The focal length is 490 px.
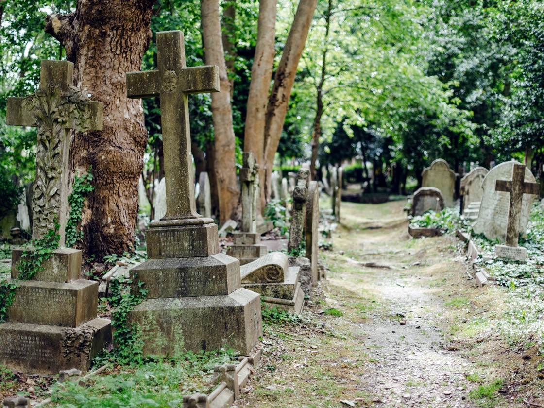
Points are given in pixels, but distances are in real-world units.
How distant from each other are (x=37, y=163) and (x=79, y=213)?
125cm

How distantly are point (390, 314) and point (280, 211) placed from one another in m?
6.21

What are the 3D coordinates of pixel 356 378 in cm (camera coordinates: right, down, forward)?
(85, 176, 492)

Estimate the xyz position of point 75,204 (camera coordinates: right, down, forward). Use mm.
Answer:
(-2491, 3, 6183)

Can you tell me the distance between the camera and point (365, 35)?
18.9 m

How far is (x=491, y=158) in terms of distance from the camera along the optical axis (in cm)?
2088

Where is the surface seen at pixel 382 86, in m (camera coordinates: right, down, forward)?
(3.87, -4.13, 17.02)

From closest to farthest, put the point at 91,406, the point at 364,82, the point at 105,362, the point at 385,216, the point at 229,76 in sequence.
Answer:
the point at 91,406 < the point at 105,362 < the point at 229,76 < the point at 364,82 < the point at 385,216

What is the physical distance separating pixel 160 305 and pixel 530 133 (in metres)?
12.4

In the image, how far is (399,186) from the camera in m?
31.3

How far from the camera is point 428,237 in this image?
13841mm

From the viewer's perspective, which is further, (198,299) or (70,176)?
(70,176)

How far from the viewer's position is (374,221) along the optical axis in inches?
814

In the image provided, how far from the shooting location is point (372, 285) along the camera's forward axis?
31.3ft

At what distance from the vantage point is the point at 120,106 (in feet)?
22.5

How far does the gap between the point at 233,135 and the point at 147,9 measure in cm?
472

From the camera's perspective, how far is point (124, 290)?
207 inches

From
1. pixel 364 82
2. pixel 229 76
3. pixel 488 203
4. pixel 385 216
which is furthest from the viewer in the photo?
pixel 385 216

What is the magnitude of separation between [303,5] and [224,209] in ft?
17.2

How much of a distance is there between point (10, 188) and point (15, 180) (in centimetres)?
293

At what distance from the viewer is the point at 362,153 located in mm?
34119

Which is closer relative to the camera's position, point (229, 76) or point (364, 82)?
point (229, 76)
